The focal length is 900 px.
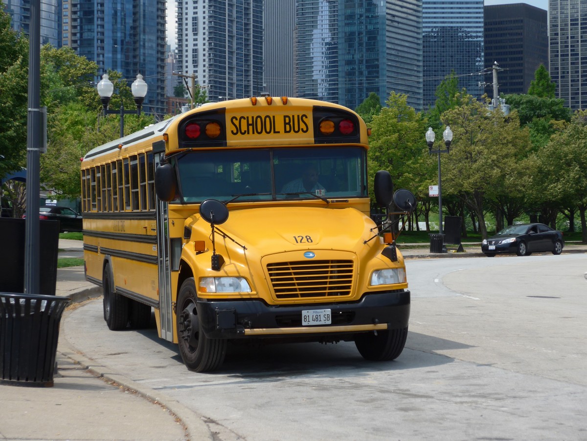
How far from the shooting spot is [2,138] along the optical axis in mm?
21625

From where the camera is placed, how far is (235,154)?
395 inches

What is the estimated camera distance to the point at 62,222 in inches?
1909

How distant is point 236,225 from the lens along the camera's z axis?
30.4ft

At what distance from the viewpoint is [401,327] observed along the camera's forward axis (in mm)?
9117

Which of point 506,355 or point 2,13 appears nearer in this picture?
point 506,355

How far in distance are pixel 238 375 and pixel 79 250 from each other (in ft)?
98.0

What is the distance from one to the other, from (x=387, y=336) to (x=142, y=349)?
360 centimetres

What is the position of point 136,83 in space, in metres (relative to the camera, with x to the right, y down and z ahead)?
(-4.10, -3.57, 23.58)

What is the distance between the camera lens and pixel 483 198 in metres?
65.2

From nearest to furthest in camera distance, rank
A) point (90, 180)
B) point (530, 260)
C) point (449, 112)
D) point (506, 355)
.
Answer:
point (506, 355) → point (90, 180) → point (530, 260) → point (449, 112)

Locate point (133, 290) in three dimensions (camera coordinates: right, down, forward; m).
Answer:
(-2.16, 0.94, 12.22)

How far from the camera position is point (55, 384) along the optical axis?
8453 millimetres

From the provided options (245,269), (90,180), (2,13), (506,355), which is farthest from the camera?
(2,13)

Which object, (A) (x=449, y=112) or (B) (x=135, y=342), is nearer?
(B) (x=135, y=342)

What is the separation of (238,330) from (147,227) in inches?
125

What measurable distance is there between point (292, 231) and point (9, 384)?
3043mm

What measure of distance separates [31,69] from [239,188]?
252cm

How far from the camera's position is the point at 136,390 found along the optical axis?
8.12 m

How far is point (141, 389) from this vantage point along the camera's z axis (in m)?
8.09

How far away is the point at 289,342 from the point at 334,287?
0.76 metres

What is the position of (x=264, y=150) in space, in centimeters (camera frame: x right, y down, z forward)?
(-33, -78, 1009)

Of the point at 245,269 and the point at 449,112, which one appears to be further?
the point at 449,112
